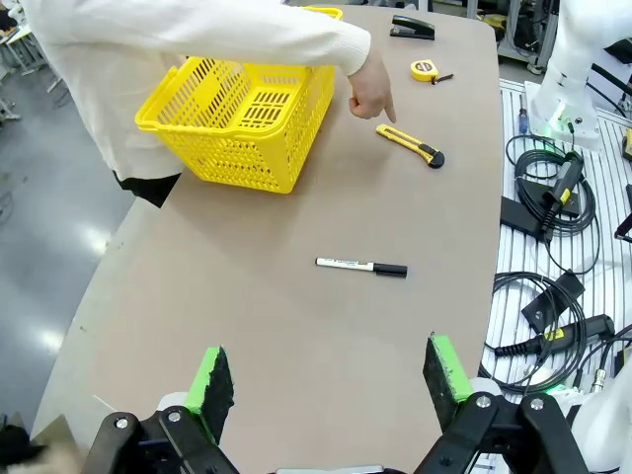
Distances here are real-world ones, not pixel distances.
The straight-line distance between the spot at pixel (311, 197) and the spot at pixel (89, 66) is 46.3cm.
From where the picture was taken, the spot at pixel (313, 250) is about 55.5cm away.
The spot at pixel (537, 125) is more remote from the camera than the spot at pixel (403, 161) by 16.6cm.
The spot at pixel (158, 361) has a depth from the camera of 50.2cm.
